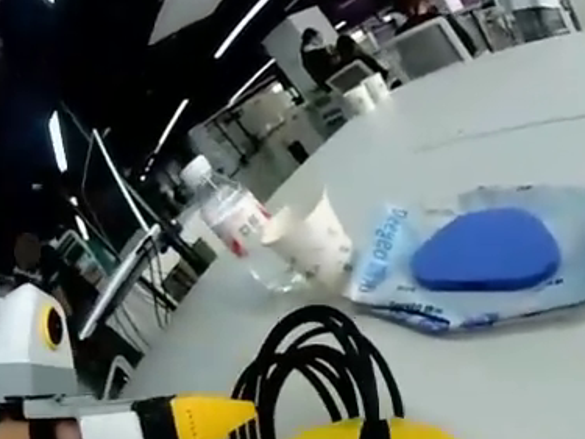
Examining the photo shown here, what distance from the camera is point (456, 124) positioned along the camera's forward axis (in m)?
0.45

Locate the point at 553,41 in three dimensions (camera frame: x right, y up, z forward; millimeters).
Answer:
(597, 496, 547)

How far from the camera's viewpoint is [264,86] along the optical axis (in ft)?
16.48

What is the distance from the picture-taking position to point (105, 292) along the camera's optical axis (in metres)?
0.53

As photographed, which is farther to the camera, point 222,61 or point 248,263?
point 222,61

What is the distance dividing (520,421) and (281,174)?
480.5cm

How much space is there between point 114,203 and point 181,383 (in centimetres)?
43.5

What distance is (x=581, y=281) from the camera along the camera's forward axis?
0.12 meters

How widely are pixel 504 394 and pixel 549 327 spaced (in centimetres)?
4.7

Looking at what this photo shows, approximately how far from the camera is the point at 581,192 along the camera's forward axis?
168mm

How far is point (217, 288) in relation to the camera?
0.56m

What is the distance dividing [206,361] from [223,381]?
0.237 feet

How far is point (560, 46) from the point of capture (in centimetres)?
48.5

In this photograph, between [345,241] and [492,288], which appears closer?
[492,288]

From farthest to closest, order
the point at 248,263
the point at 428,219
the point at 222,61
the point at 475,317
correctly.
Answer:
the point at 222,61 > the point at 248,263 > the point at 428,219 > the point at 475,317

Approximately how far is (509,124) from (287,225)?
301 mm

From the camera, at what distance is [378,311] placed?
23.3 cm

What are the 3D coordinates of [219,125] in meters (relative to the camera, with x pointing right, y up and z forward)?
(-1.211, 1.501, 5.053)

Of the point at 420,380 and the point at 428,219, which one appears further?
the point at 428,219

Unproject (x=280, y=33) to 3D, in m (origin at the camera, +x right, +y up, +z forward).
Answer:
(-0.359, 2.958, 4.670)

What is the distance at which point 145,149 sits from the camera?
191.56 inches

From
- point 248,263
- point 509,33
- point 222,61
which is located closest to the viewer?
point 248,263
